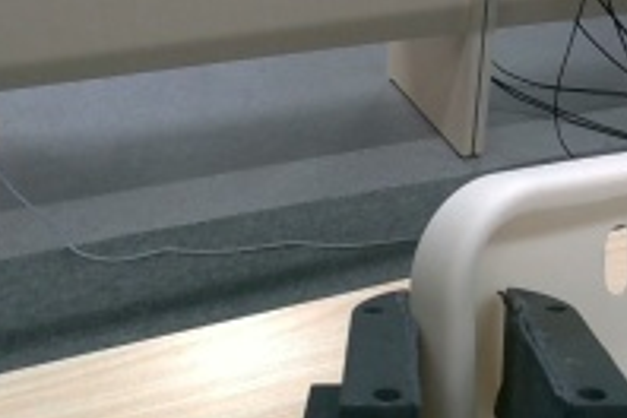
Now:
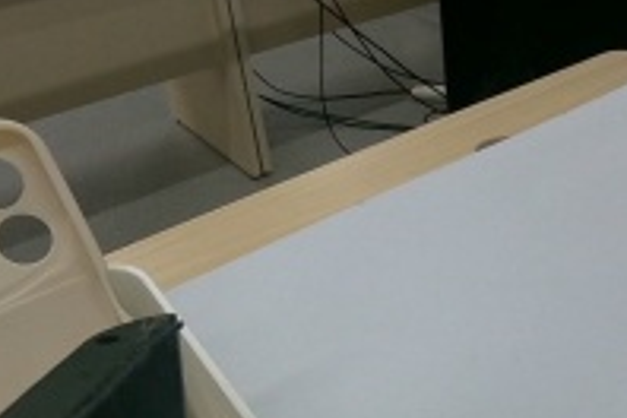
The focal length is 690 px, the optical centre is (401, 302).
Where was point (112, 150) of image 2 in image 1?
[323, 97]
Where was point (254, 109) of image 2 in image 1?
[483, 86]
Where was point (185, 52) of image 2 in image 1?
[430, 13]
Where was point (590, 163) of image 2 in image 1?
out of view
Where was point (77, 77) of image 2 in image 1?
[320, 21]
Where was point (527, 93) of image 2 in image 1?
out of view
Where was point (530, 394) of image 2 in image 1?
out of view
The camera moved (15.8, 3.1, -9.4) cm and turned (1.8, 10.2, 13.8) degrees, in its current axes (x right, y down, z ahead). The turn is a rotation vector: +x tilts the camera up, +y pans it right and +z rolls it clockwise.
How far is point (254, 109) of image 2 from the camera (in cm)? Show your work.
Same point in image 1: (483, 86)
Lens distortion: small
Without the rotation = (483, 86) rotated by (-1.8, -10.2, -13.8) degrees = (310, 111)
Shift in x = 310 − 254 = 56 px
Pixels from centre = 310 − 401 = -91 px
Depth = (focal length × move right − pixels from centre × move ahead) / shift = (690 × 15.8 − (-91) × (-9.4)) / 56 = (10902 − 855.4) / 56 = 10046.6 / 56 = 179.4 cm
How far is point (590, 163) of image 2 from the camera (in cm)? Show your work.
Same point in image 1: out of view, so can't triangulate
Estimated depth ≈ 48.6 cm
